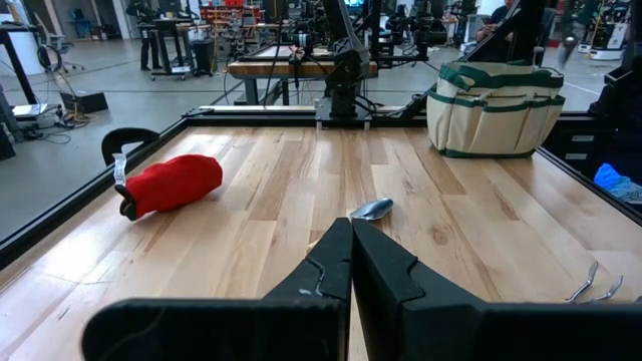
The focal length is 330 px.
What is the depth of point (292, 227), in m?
0.41
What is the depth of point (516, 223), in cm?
41.0
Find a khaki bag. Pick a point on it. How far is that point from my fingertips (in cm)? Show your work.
Where the fingertips would meet: at (353, 240), depth ≈ 11.0 cm
Khaki bag: at (494, 108), depth ≈ 52.4 cm
Forward = object depth − fingertip depth = 52.4 − 11.0 = 41.4 cm
Right of the fingertips ≈ 26.7 cm
Down from the fingertips ≈ -14.1 cm
Straight-line distance = √(forward² + right² + down²) = √(41.4² + 26.7² + (-14.1)²) = 51.2 cm
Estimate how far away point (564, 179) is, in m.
0.51
